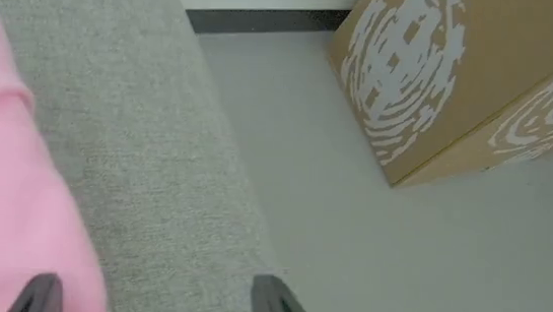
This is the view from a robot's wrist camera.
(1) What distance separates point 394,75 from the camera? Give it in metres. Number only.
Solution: 0.793
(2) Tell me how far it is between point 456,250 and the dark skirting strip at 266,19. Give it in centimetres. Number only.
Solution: 46.1
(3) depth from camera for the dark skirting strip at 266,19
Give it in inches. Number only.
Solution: 34.4
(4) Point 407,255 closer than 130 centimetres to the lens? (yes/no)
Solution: Yes
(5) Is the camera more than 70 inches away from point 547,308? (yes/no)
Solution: No
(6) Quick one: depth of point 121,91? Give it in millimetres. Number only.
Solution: 201
